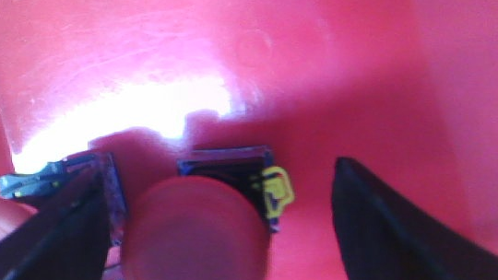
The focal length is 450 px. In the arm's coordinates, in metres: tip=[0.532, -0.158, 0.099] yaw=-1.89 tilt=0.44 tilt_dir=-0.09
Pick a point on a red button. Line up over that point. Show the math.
Red button: at (194, 240)
Where the gripper would land: (226, 199)
Gap right in the picture ≈ -0.008 m
Gap up in the picture ≈ -0.008 m
Picture right, in the arm's axes = (cos(yaw), sin(yaw)) = (cos(-1.89), sin(-1.89)) = (-0.314, -0.949)
Picture up, in the arm's axes = (-sin(yaw), cos(yaw)) = (0.949, -0.314)
Move = gap right * picture right + gap up * picture up = -0.008 * (-0.314, -0.949) + (-0.008) * (0.949, -0.314) = (-0.005, 0.010) m
Target = tip + move = (0.532, -0.158) + (-0.005, 0.010) = (0.527, -0.148) m
Length of the move = sqrt((-0.005)^2 + 0.010^2) = 0.011 m
Already lined up (within 0.02 m)? 0.011 < 0.02, so yes
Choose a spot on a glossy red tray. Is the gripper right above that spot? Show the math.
Glossy red tray: at (200, 4)
Where the gripper would land: (226, 199)
Gap right in the picture ≈ -0.016 m
Gap up in the picture ≈ 0.066 m
Picture right, in the arm's axes = (cos(yaw), sin(yaw)) = (cos(-1.89), sin(-1.89)) = (-0.314, -0.949)
Picture up, in the arm's axes = (-sin(yaw), cos(yaw)) = (0.949, -0.314)
Move = gap right * picture right + gap up * picture up = -0.016 * (-0.314, -0.949) + 0.066 * (0.949, -0.314) = (0.068, -0.006) m
Target = tip + move = (0.532, -0.158) + (0.068, -0.006) = (0.600, -0.164) m
Length of the move = sqrt(0.068^2 + (-0.006)^2) = 0.068 m
Lined up (within 0.02 m)? 0.068 >= 0.02, so no
